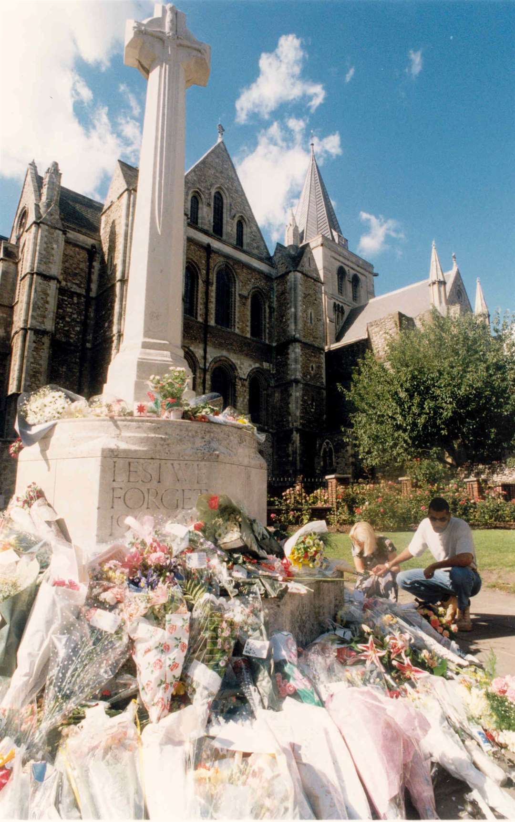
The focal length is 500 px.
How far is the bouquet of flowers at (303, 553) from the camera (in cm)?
393.8
